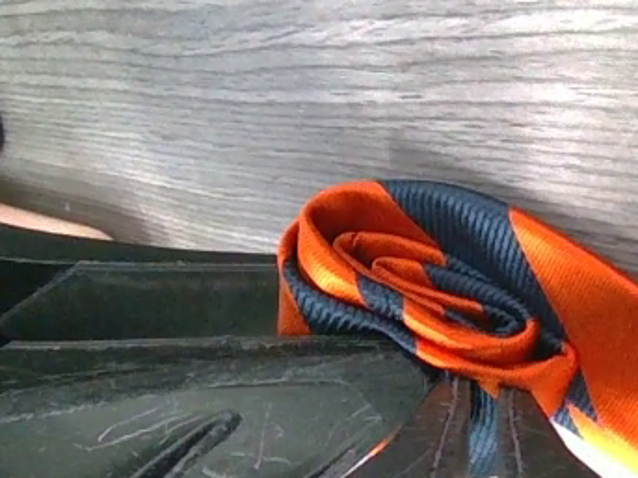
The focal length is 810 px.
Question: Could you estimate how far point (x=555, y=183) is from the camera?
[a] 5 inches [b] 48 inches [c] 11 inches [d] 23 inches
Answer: a

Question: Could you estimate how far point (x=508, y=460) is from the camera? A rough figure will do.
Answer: 4 inches

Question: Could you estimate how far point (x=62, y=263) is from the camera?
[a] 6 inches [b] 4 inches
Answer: a

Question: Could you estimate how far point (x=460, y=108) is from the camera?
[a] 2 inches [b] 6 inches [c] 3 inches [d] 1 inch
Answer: b

